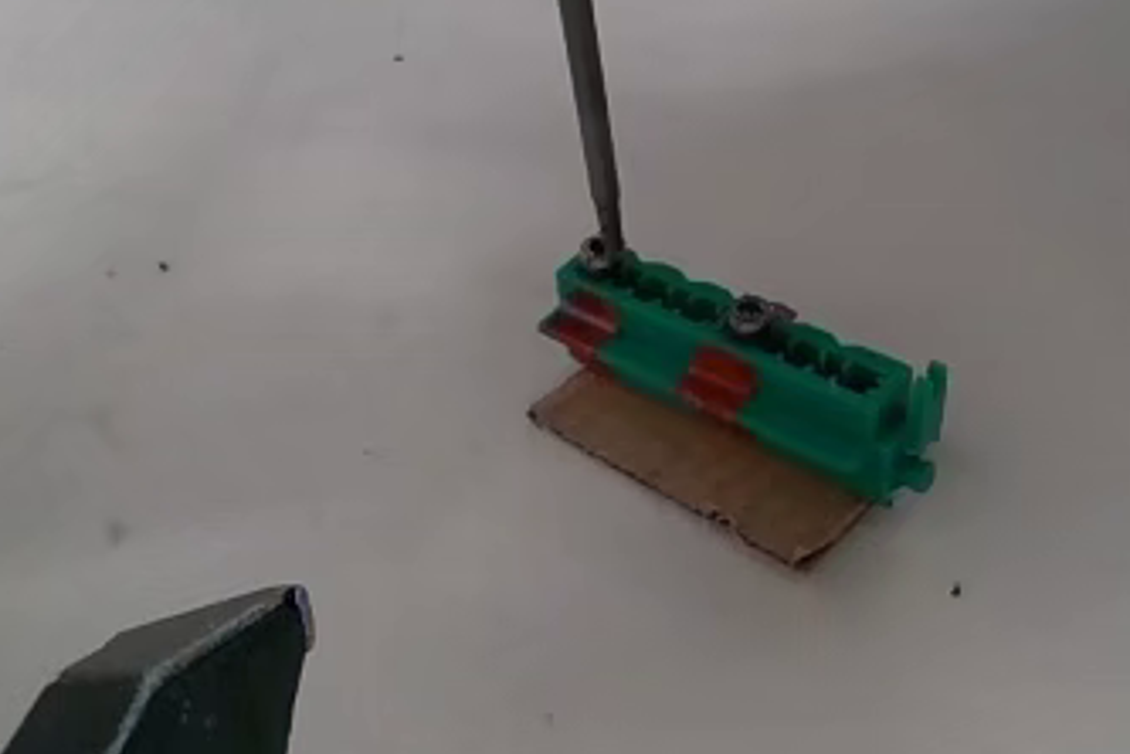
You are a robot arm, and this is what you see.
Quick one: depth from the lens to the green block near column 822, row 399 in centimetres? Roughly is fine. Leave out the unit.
14
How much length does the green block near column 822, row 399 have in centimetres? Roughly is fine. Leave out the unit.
5
